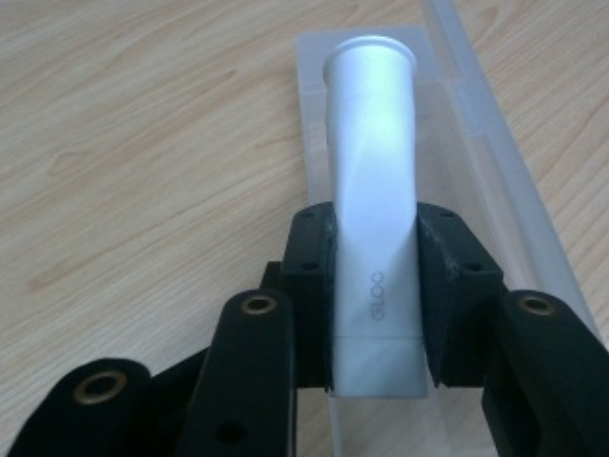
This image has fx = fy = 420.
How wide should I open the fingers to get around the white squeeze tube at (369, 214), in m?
0.019m
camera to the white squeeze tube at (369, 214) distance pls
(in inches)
4.0in
